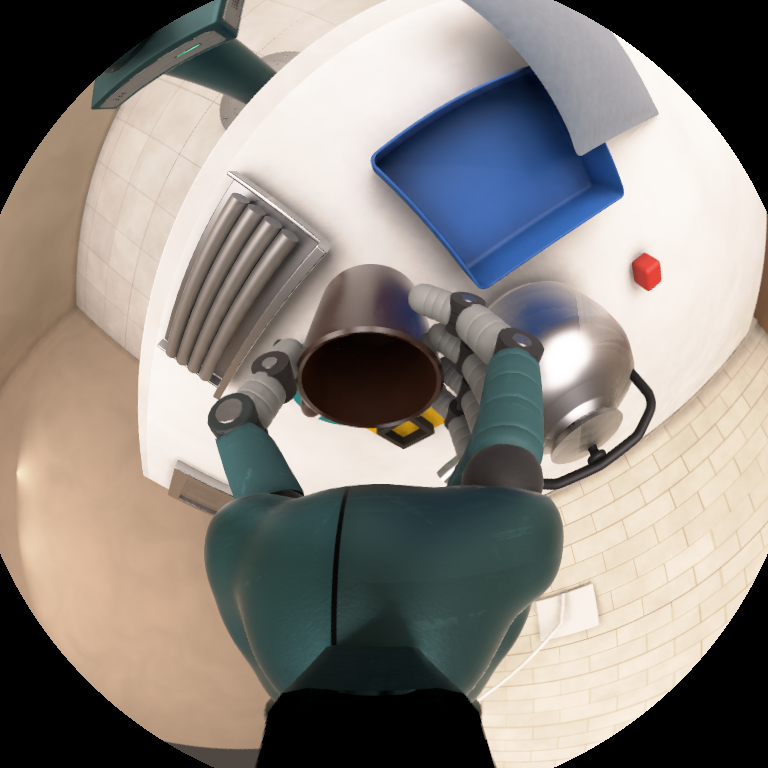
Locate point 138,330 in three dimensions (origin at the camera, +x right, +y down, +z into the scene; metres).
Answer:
(-1.778, -0.388, 1.187)

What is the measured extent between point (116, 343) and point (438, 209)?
2457 mm

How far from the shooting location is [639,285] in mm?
227

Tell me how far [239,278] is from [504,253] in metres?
0.284

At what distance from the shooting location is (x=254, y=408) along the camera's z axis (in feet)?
0.312

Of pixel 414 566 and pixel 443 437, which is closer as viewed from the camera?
pixel 414 566

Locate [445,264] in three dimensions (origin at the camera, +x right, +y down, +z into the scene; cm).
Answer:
(7.0, -13.5, 25.9)

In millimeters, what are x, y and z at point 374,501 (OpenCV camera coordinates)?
(-1, 18, 36)

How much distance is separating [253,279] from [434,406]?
0.720 ft

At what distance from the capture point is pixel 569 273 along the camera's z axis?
9.91 inches

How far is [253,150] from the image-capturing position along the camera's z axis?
155 millimetres

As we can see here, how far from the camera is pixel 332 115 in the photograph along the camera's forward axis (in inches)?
5.50

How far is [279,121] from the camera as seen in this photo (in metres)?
0.136

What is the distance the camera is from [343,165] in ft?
0.593

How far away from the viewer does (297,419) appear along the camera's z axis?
1.458ft

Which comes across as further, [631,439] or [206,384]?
[206,384]

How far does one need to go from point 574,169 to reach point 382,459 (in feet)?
2.007

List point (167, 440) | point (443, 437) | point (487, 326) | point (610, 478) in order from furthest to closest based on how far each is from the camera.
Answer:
point (610, 478) → point (167, 440) → point (443, 437) → point (487, 326)

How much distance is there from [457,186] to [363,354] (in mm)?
198

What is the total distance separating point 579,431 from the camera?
17.8 centimetres

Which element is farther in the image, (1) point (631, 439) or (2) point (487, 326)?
(1) point (631, 439)

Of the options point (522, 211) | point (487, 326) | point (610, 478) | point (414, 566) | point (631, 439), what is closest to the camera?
point (414, 566)

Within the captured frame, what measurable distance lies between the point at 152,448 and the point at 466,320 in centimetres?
96.2
